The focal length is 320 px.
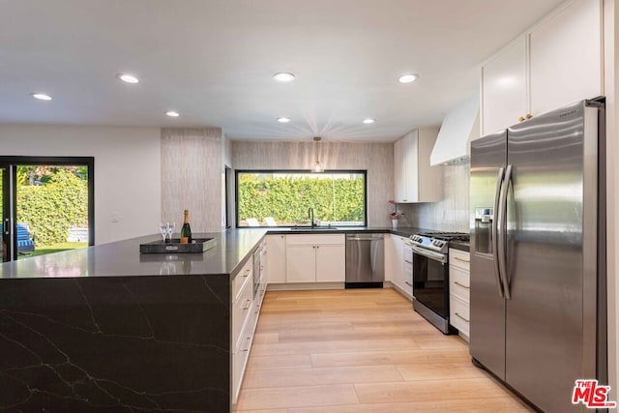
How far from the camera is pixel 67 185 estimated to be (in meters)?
4.41

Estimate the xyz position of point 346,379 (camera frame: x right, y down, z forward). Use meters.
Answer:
(0.26, 1.21, 2.25)

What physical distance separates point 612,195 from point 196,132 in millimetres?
4248

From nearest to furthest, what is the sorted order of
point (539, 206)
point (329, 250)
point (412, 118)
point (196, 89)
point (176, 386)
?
point (176, 386), point (539, 206), point (196, 89), point (412, 118), point (329, 250)

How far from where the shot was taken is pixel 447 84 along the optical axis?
2877 millimetres

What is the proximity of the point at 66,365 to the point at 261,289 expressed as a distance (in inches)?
88.2

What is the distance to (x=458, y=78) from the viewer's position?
2748 millimetres

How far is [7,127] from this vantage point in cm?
421

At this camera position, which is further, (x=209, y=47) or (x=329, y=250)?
(x=329, y=250)

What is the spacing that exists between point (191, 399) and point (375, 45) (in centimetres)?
234

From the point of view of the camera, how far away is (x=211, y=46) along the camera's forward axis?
218 cm

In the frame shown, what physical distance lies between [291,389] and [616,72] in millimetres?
2479

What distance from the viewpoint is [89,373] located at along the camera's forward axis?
1.48m

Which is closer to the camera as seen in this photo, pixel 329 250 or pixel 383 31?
pixel 383 31

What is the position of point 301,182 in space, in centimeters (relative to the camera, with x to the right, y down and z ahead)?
(-14, -41, 545)

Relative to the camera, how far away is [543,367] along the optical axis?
1.77 meters

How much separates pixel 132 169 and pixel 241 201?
1685 millimetres

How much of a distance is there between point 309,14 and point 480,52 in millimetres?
1297

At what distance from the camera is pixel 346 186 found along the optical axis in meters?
5.50

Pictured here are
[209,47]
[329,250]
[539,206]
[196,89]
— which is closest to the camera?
[539,206]

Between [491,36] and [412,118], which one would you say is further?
[412,118]

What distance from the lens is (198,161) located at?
4.37 meters

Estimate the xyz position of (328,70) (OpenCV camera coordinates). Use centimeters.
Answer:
(15, -109, 256)
